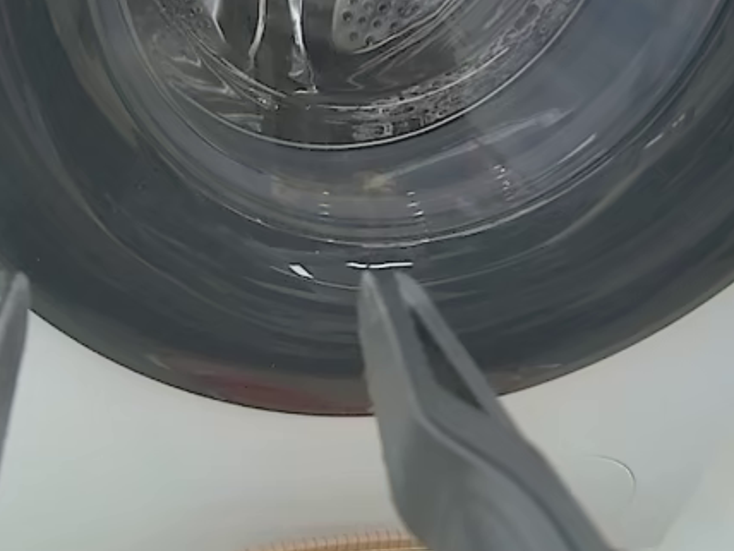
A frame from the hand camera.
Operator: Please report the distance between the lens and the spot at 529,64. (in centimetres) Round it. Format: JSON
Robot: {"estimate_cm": 47}
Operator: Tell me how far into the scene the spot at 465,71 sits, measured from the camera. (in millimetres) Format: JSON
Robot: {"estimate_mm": 473}
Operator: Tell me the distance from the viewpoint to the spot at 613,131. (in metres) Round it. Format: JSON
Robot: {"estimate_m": 0.48}
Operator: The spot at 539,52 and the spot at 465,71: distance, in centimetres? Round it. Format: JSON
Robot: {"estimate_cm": 4}
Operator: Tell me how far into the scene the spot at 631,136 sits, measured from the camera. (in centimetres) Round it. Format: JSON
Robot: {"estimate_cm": 47}
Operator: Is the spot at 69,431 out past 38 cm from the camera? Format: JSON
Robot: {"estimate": true}
